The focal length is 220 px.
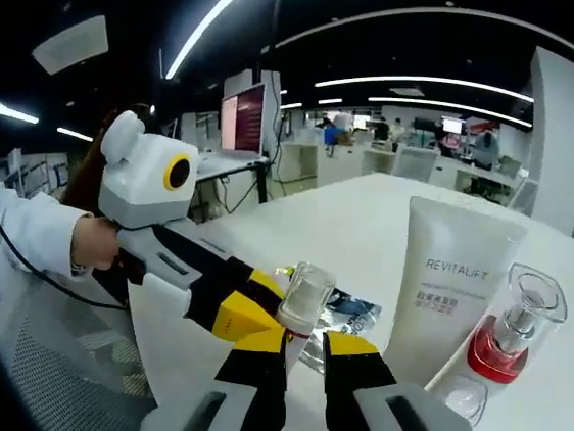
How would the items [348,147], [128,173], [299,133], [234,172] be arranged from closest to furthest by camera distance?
[128,173] → [234,172] → [348,147] → [299,133]

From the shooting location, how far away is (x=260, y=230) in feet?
1.649

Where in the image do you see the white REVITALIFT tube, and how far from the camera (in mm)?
(445, 282), 76 mm

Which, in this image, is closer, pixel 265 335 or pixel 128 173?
pixel 265 335

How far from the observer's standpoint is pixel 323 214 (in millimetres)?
563

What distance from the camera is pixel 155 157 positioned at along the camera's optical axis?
12.1 centimetres

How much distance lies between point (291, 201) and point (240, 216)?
0.566 feet

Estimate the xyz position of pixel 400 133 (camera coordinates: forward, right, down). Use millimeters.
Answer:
(4310, 2617, -1995)

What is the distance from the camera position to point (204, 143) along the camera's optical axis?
15.195 ft

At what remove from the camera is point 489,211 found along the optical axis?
548 mm

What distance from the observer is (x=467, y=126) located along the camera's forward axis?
3.446m

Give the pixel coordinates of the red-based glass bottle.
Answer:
[511, 328]

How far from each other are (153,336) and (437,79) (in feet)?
17.735

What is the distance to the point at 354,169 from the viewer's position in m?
2.589

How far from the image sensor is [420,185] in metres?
0.860

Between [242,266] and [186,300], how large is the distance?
0.211 ft

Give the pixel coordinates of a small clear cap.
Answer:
(463, 393)

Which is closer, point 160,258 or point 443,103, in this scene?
point 160,258

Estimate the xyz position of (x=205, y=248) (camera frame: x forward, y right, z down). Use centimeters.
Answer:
(16.6, -6.6, 2.6)

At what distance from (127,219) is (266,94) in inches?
23.18
